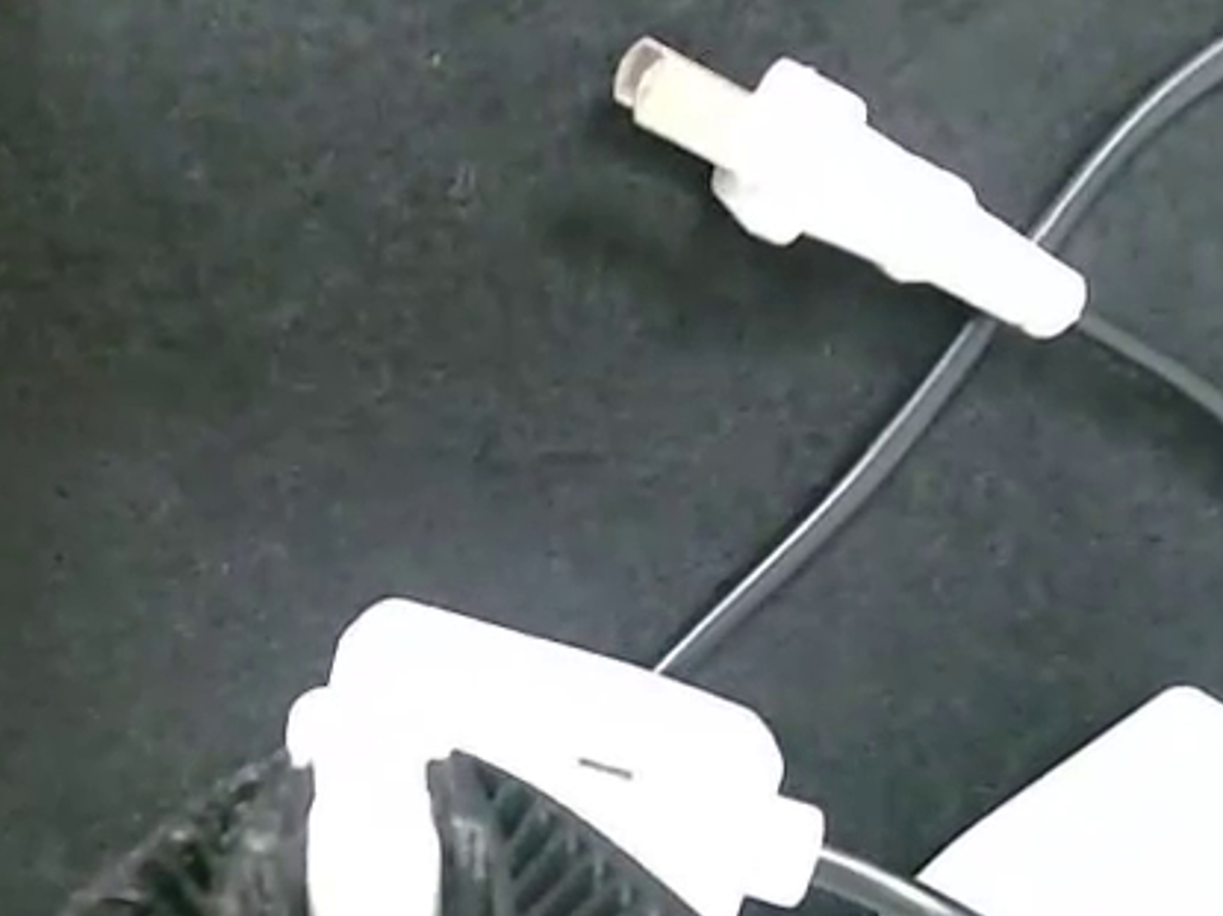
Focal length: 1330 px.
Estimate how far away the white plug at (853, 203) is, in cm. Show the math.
Real size ≈ 4.7 cm
Edges: (645, 40), (1002, 319)
Size in the image = √((1002 - 645)² + (319 - 40)²) = 453 px
Depth = focal length × real size / size in the image = 1330 × 4.7 / 453 = 13.8 cm
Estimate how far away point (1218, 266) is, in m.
0.148
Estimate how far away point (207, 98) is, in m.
0.135
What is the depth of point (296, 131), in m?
0.136
